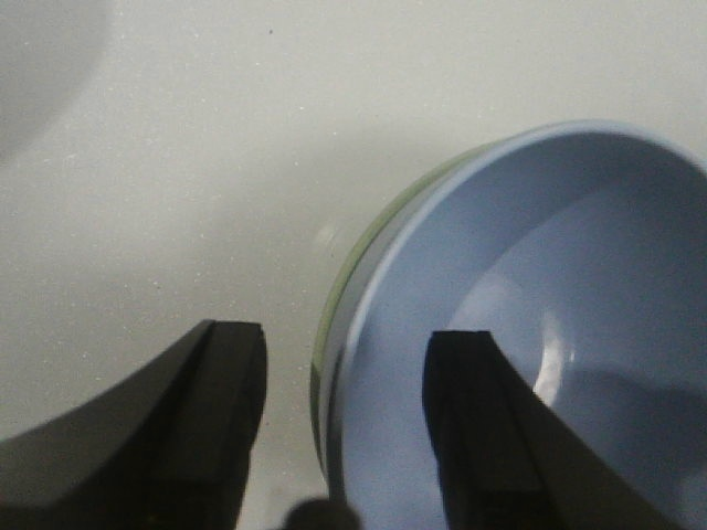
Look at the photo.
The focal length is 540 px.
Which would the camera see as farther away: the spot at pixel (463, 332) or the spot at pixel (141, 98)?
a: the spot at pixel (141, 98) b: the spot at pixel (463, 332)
a

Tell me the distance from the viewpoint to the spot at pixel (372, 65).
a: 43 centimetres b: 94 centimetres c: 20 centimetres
c

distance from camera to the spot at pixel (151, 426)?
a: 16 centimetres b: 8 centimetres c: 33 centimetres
b

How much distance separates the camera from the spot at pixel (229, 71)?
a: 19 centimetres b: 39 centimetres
a

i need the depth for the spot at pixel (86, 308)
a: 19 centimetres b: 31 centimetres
a

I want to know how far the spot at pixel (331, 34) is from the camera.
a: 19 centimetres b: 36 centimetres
a

